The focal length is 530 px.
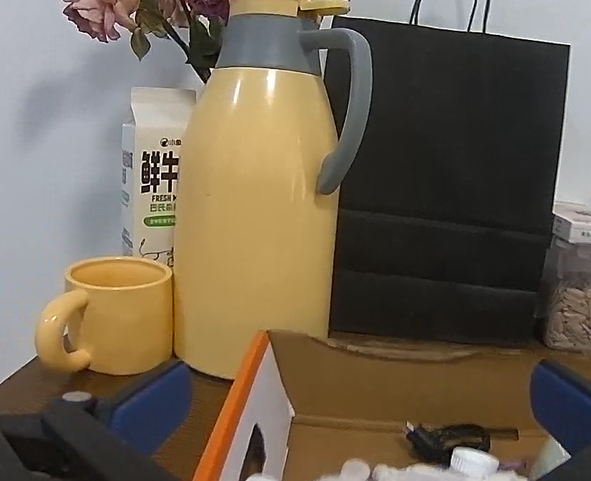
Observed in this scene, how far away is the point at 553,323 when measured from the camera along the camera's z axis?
20.76 inches

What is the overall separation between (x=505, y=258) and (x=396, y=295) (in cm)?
12.1

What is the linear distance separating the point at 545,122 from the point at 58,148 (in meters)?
0.632

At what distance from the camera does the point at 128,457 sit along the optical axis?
7.7 cm

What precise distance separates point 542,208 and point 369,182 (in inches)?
7.22

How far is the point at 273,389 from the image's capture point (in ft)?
1.114

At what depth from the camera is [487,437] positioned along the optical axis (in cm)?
32.8

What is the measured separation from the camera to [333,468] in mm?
322

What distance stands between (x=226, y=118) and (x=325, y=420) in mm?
238

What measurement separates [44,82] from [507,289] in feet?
2.207

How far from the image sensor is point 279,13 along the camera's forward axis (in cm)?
40.0

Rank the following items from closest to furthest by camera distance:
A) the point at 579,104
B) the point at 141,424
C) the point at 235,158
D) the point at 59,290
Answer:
the point at 141,424 < the point at 235,158 < the point at 579,104 < the point at 59,290

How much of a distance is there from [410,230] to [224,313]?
0.724ft

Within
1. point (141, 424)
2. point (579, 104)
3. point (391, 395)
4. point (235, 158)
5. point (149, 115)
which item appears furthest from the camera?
point (579, 104)

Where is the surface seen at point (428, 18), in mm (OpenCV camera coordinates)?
(157, -271, 597)

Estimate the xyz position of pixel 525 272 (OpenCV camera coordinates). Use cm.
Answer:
(24.0, 3.4, 52.3)

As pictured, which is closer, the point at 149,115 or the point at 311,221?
the point at 311,221

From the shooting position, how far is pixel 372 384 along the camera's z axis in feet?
1.182

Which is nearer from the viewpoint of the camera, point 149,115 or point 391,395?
point 391,395

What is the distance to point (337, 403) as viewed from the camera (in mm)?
366

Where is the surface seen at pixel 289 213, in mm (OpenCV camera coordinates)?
(-5, -21, 412)

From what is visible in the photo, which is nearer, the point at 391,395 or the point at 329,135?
the point at 391,395

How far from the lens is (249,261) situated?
41.5 cm
